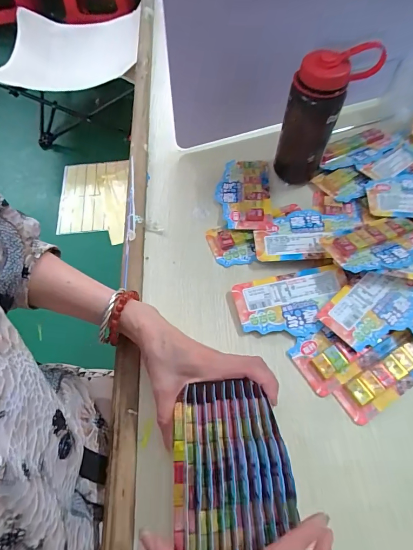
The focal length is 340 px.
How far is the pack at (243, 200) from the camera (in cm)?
49.4
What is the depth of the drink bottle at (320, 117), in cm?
44.3
